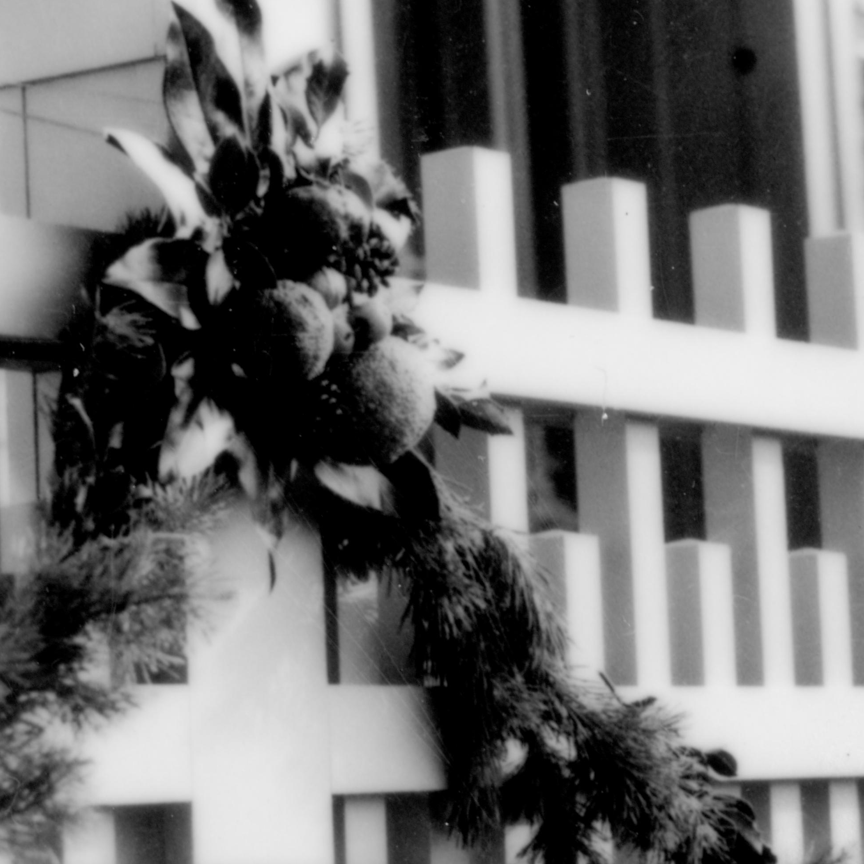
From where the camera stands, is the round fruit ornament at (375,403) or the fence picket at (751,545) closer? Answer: The round fruit ornament
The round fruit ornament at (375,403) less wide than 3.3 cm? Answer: No
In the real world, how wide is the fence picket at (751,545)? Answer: 6 cm
